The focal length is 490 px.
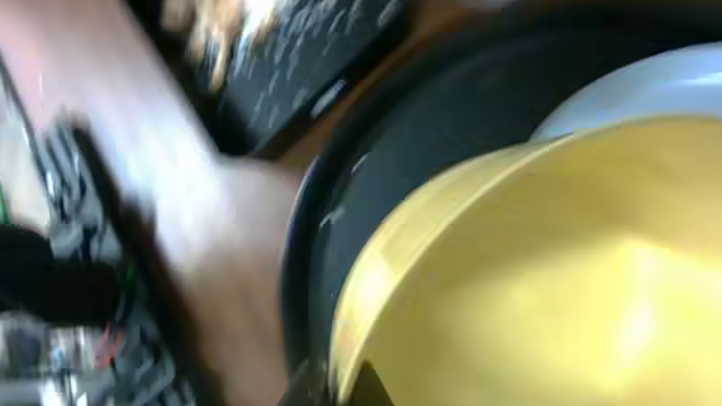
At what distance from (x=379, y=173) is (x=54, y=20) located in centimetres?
44.4

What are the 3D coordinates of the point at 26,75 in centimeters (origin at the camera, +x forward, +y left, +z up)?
(53.6, 38.7, 14.7)

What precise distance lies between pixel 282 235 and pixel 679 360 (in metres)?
0.279

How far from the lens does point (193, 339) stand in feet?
1.293

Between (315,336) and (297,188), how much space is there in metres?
0.112

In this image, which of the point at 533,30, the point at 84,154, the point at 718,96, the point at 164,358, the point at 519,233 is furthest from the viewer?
the point at 84,154

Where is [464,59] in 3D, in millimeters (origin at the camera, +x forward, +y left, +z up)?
(342, -70, 99)

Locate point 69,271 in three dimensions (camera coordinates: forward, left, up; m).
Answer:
(0.335, 0.209, -0.049)

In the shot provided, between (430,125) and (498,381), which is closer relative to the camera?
(498,381)

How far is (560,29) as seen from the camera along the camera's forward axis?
322 mm

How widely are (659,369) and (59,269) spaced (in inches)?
13.70

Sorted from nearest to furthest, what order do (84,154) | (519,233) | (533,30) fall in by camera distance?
(519,233) < (533,30) < (84,154)

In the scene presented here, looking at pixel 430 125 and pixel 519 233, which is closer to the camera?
pixel 519 233

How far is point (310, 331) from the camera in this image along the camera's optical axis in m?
0.351

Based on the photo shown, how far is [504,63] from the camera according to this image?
1.092ft

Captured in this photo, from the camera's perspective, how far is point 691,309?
0.477 ft

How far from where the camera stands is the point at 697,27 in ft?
0.950

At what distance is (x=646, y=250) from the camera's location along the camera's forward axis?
0.488 ft

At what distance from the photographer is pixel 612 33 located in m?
0.311

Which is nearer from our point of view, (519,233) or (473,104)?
(519,233)

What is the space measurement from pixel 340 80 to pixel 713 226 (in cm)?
25.7

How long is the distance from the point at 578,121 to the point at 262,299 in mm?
252

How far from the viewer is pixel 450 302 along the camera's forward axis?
0.142m
